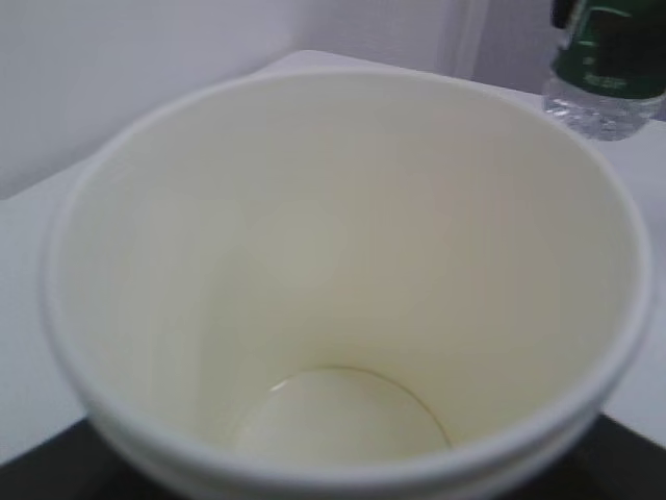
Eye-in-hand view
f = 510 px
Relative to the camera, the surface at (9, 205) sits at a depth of 15 inches.
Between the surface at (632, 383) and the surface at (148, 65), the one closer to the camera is the surface at (632, 383).
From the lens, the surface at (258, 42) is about 25 inches away.
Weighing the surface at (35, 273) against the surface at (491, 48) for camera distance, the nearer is the surface at (35, 273).
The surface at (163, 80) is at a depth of 20 inches.
